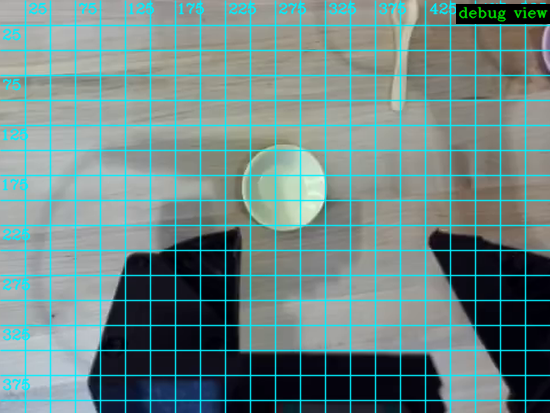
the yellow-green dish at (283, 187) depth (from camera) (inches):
16
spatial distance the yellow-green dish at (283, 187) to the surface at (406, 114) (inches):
6
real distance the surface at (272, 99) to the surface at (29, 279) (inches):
11
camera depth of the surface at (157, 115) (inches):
15
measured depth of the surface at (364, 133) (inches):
16
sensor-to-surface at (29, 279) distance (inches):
14
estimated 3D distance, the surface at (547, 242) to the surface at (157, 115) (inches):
16
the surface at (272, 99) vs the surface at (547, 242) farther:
surface at (547, 242)
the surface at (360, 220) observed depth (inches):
16
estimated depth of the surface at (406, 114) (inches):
17
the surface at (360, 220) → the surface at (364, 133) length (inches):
3
